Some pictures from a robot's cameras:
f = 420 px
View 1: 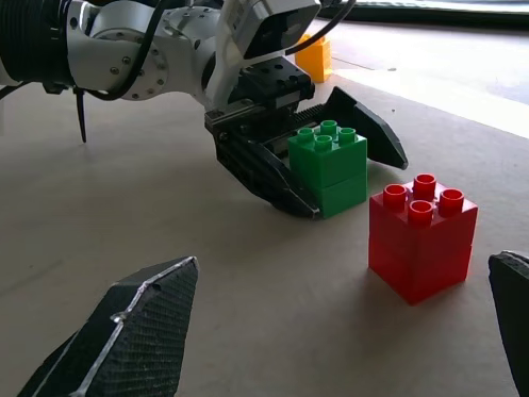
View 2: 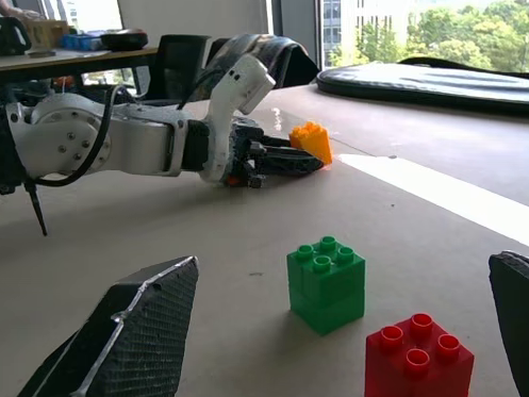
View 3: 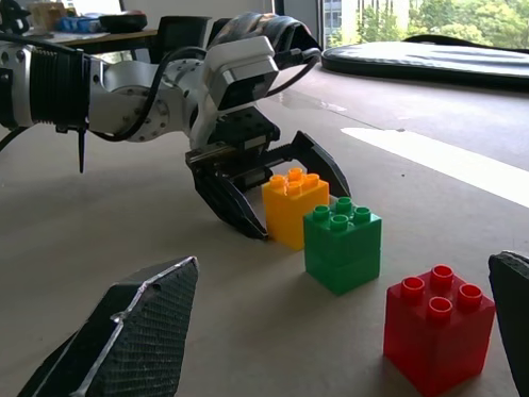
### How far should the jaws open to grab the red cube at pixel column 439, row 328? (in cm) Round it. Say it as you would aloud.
Five centimetres

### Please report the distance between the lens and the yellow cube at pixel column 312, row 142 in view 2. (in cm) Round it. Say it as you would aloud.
Forty-three centimetres

